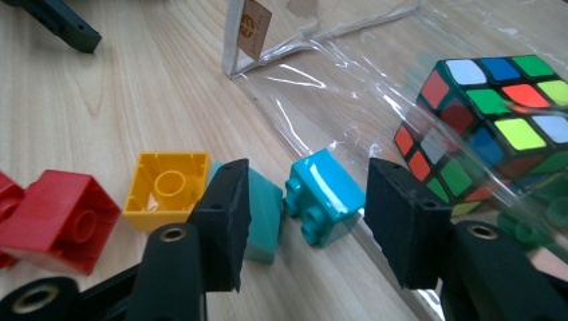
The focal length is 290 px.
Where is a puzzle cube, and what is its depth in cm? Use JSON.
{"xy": [492, 96], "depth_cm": 12.2}
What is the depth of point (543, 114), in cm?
11.8
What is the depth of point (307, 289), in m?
0.127
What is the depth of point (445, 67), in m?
0.132
